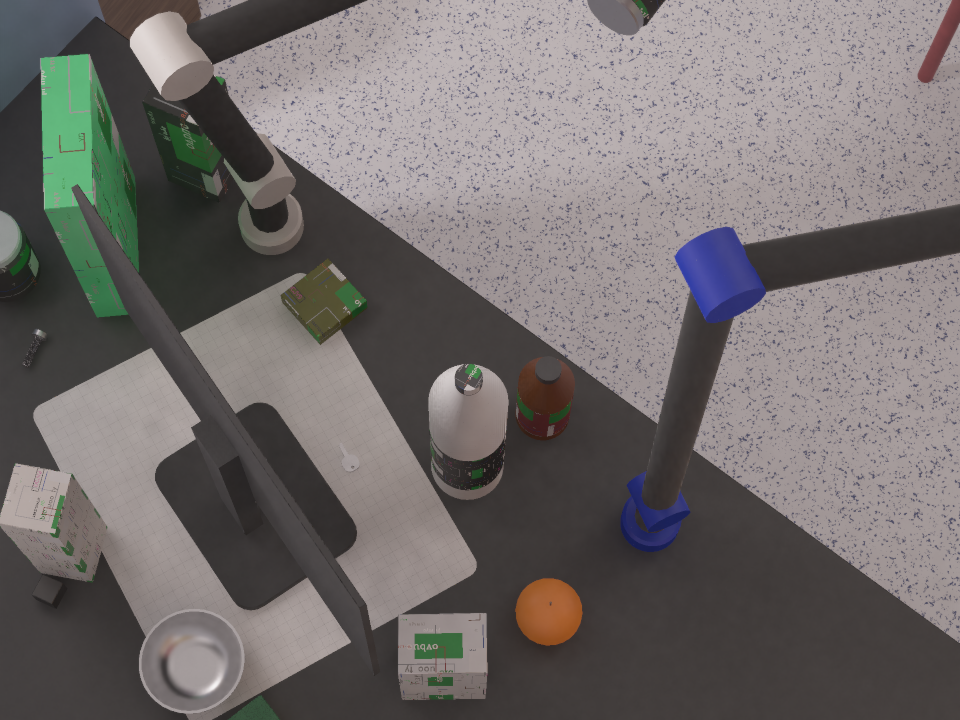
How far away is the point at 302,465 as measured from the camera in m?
2.237

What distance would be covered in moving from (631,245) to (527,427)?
3.300ft

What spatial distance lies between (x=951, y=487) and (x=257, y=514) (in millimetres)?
1350

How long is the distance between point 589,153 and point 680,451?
1.433 m

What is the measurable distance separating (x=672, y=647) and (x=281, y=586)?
0.465 metres

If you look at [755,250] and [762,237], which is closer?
[755,250]

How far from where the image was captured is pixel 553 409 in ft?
7.076

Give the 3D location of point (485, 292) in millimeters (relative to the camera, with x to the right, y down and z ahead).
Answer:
(9, -115, 3147)

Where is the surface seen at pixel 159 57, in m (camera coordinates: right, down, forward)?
(-0.321, -0.303, 1.857)

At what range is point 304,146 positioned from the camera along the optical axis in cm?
324.1

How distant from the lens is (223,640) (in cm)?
215.8

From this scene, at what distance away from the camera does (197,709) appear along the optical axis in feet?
6.941

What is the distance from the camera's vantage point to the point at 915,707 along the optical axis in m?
2.152

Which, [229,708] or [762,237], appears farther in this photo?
[762,237]

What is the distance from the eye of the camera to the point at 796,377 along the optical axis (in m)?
3.099

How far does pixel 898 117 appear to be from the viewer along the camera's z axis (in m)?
3.274
